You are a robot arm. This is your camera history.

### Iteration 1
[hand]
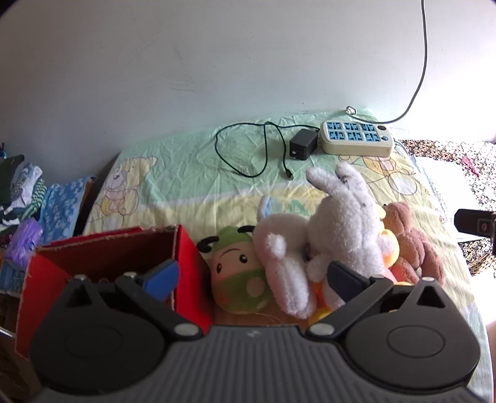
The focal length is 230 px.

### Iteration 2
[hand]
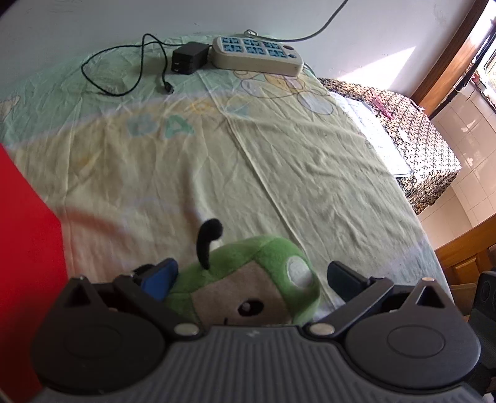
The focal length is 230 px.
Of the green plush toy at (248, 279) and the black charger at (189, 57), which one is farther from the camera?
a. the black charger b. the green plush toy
a
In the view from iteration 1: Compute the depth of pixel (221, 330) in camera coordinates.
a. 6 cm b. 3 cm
a
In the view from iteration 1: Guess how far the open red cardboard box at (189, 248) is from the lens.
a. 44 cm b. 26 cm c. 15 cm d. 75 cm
b
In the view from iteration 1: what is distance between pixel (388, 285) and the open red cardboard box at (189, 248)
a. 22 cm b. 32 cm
a
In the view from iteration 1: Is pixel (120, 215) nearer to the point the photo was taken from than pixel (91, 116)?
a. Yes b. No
a
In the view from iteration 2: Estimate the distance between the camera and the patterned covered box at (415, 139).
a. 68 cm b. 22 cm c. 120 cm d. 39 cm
a
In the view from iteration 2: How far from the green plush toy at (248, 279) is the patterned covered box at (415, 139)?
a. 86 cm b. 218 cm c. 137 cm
a
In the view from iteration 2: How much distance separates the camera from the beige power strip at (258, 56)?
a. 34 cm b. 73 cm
a
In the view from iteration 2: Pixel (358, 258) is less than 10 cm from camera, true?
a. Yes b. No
b
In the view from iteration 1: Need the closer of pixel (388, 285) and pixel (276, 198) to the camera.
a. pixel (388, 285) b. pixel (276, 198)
a
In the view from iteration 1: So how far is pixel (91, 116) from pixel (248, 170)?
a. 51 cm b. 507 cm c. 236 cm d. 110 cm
a
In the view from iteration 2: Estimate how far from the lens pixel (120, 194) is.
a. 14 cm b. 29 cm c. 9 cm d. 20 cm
d
